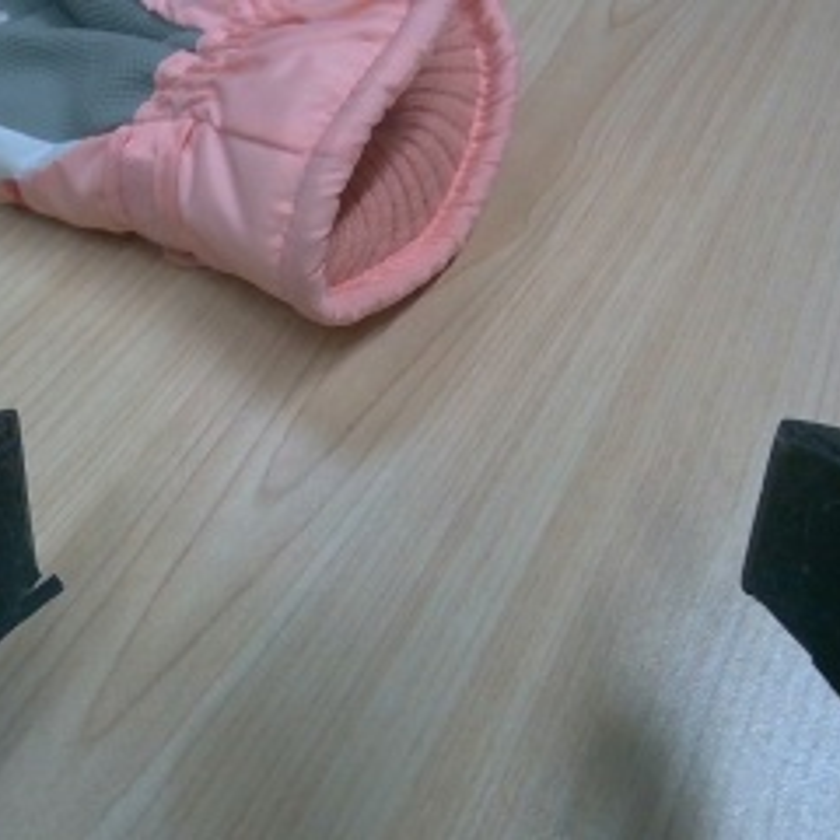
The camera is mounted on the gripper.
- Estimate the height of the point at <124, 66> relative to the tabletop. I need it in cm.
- 3.8 centimetres.
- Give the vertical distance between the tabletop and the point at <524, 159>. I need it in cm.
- 0.0 centimetres.
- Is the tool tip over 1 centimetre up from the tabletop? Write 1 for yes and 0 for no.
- 1.
